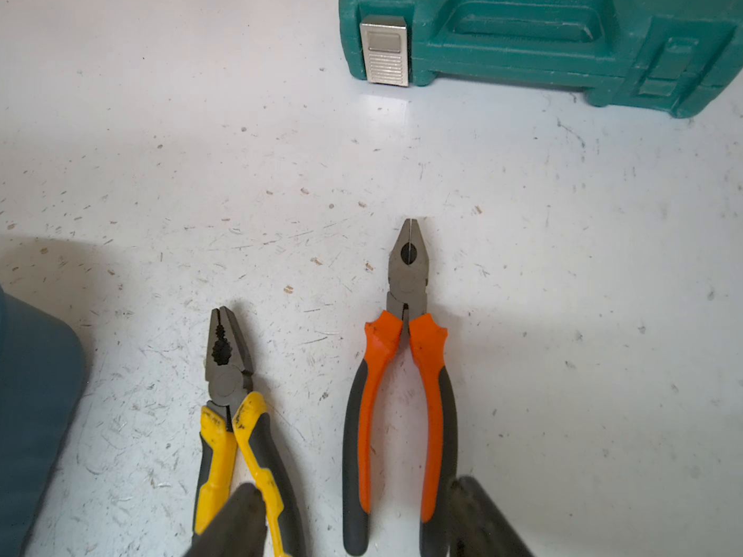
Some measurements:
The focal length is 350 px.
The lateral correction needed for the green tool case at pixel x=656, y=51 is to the right.
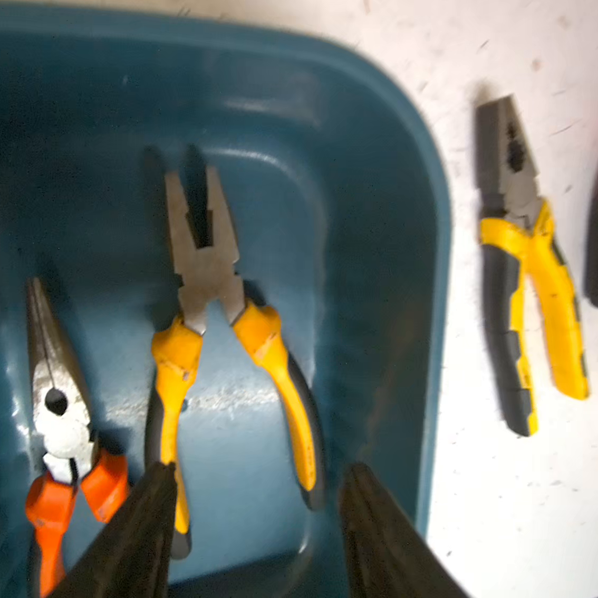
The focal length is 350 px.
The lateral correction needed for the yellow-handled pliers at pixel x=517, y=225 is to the right.
